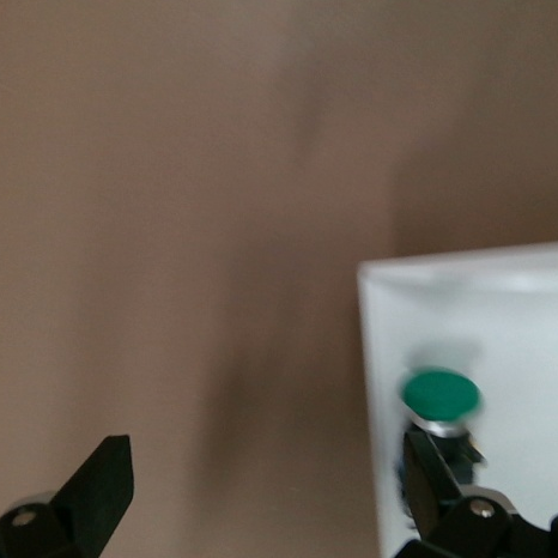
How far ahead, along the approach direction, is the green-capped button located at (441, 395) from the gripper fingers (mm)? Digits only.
67
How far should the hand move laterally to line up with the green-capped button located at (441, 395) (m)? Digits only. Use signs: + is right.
0.083
